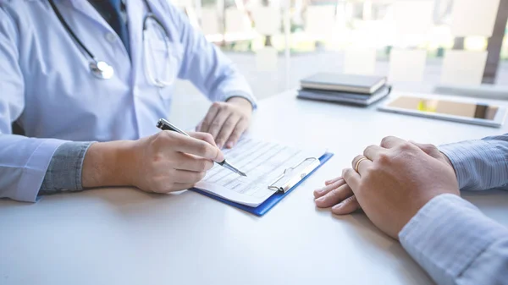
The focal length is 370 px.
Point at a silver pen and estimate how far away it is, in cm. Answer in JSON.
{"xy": [174, 128], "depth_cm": 52.7}
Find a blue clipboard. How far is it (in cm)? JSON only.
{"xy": [272, 198], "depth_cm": 49.5}
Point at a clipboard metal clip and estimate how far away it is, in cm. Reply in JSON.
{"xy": [294, 174], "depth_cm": 54.3}
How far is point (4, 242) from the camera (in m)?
0.425
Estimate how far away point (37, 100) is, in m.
0.627
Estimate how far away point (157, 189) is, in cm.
50.4
